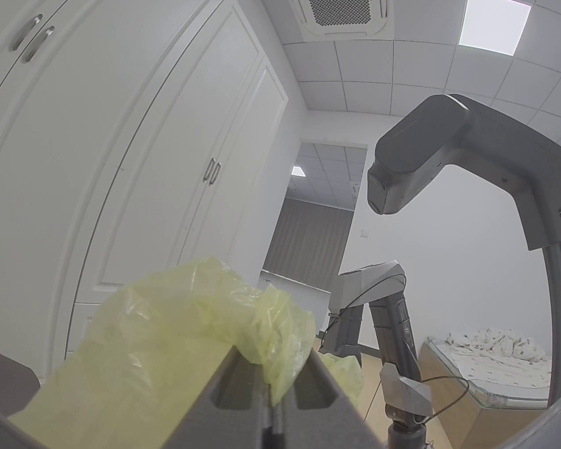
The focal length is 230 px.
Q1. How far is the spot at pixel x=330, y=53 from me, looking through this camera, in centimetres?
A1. Approx. 202.9 cm

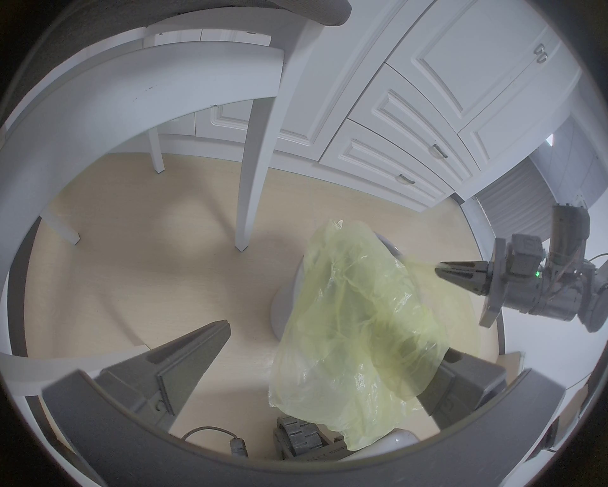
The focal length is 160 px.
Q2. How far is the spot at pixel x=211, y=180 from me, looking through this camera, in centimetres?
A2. Approx. 43.9 cm

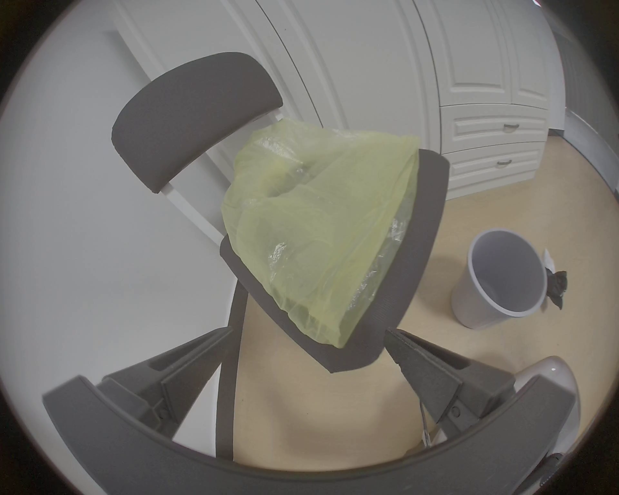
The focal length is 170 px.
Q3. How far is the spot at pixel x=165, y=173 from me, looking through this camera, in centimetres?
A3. Approx. 23.9 cm

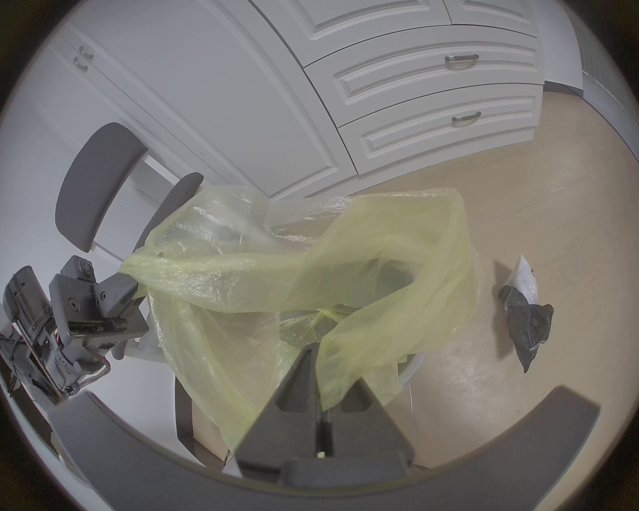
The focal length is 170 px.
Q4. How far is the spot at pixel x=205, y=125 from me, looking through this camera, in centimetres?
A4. Approx. 35.4 cm

